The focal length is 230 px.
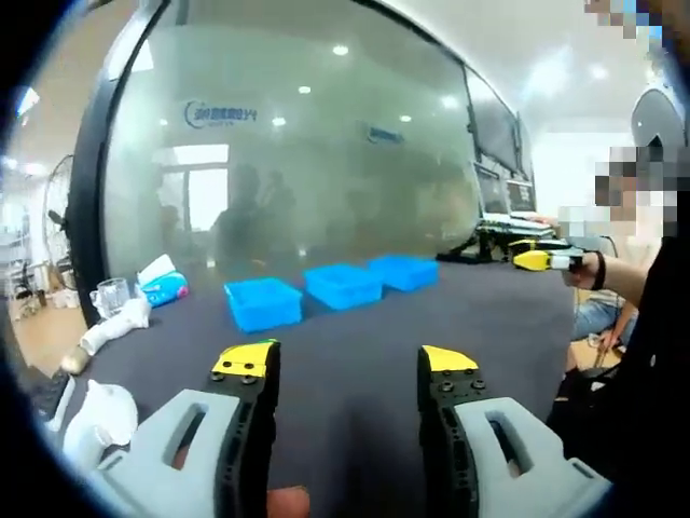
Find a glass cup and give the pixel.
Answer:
(111, 294)

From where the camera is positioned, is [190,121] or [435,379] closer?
[435,379]

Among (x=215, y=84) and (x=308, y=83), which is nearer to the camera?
(x=215, y=84)

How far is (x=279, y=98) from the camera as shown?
0.614 meters

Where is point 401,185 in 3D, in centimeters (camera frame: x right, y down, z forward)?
(21.1, -28.0, 94.2)

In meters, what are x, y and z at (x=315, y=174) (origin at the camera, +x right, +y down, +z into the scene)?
(-0.123, -0.252, 0.724)

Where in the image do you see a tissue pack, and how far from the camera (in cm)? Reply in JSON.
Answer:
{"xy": [163, 287], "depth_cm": 40.5}

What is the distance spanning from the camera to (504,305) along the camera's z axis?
365 millimetres

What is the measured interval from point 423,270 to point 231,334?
17.15 inches

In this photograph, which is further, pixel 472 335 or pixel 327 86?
pixel 327 86

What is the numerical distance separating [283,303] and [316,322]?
0.221 ft

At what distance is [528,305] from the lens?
0.339m

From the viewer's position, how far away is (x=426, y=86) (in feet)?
3.302

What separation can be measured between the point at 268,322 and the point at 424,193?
3.014 ft

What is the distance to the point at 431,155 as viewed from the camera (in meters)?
1.047

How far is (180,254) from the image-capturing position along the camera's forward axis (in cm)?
51.2

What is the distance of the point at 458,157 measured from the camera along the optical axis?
1.199 m

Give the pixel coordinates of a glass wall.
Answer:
[325,139]

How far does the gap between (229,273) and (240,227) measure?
0.461 feet

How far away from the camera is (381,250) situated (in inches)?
35.80
